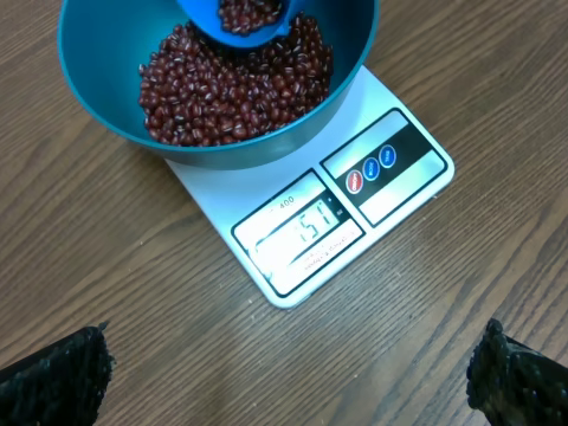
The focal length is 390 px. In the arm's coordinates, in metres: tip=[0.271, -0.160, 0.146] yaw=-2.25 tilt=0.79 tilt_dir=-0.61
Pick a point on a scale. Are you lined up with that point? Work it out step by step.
Scale: at (299, 211)
Going straight down, the gripper lands at: (311, 348)
Offset right in the picture: about -0.007 m
Offset up in the picture: about 0.083 m
Picture right, in the arm's axes = (cos(yaw), sin(yaw)) = (cos(-2.25), sin(-2.25)) = (-0.628, -0.778)
Picture up, in the arm's axes = (-sin(yaw), cos(yaw)) = (0.778, -0.628)
Move = offset right * picture right + offset up * picture up = -0.007 * (-0.628, -0.778) + 0.083 * (0.778, -0.628) = (0.069, -0.047) m
Target = tip + move = (0.271, -0.160) + (0.069, -0.047) = (0.340, -0.207) m
Distance to move = sqrt(0.069^2 + (-0.047)^2) = 0.083 m
Lined up (within 0.02 m)? 0.083 >= 0.02, so no
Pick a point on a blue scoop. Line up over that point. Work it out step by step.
Blue scoop: at (273, 30)
Going straight down, the gripper lands at: (311, 348)
Offset right in the picture: about -0.021 m
Offset up in the picture: about 0.185 m
Picture right, in the arm's axes = (cos(yaw), sin(yaw)) = (cos(-2.25), sin(-2.25)) = (-0.628, -0.778)
Picture up, in the arm's axes = (-sin(yaw), cos(yaw)) = (0.778, -0.628)
Move = offset right * picture right + offset up * picture up = -0.021 * (-0.628, -0.778) + 0.185 * (0.778, -0.628) = (0.157, -0.100) m
Target = tip + move = (0.271, -0.160) + (0.157, -0.100) = (0.428, -0.260) m
Distance to move = sqrt(0.157^2 + (-0.100)^2) = 0.186 m
Already lined up (within 0.02 m)? 0.186 >= 0.02, so no
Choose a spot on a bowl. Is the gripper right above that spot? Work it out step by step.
Bowl: at (113, 31)
Going straight down, the gripper lands at: (311, 348)
Offset right in the picture: about -0.119 m
Offset up in the picture: about 0.180 m
Picture right, in the arm's axes = (cos(yaw), sin(yaw)) = (cos(-2.25), sin(-2.25)) = (-0.628, -0.778)
Picture up, in the arm's axes = (-sin(yaw), cos(yaw)) = (0.778, -0.628)
Move = offset right * picture right + offset up * picture up = -0.119 * (-0.628, -0.778) + 0.180 * (0.778, -0.628) = (0.215, -0.020) m
Target = tip + move = (0.271, -0.160) + (0.215, -0.020) = (0.486, -0.180) m
Distance to move = sqrt(0.215^2 + (-0.020)^2) = 0.216 m
Lined up (within 0.02 m)? 0.216 >= 0.02, so no
